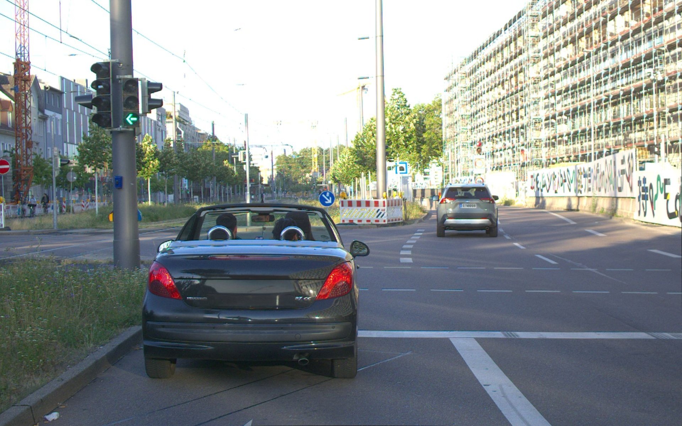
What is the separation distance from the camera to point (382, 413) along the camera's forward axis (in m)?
8.21

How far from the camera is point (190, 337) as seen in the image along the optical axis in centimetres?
902

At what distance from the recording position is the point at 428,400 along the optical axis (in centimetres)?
880

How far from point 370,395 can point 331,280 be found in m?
0.90

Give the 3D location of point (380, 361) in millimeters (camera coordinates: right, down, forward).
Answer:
(372, 1338, 10755)

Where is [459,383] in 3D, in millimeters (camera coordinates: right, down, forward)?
(947, 1368, 9568)

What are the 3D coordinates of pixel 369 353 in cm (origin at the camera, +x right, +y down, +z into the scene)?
(28, 132, 1115)

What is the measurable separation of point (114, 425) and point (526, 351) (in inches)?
192

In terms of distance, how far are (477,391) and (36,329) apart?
382cm

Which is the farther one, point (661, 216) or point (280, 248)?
point (661, 216)

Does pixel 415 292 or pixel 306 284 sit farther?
pixel 415 292

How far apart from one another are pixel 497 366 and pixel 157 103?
11.0 metres

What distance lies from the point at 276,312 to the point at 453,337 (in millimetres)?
3699

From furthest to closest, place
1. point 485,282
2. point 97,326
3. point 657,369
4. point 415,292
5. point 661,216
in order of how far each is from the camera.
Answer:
1. point 661,216
2. point 485,282
3. point 415,292
4. point 97,326
5. point 657,369

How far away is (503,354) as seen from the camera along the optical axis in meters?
11.1

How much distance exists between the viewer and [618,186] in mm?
61111

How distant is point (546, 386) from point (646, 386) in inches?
30.9

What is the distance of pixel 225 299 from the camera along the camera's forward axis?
29.9 feet

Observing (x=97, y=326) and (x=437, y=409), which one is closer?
(x=437, y=409)

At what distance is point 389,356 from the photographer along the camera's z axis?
1097cm

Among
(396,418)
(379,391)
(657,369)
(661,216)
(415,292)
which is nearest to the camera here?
(396,418)

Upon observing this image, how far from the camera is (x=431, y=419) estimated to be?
8.08 metres

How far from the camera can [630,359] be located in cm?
1086
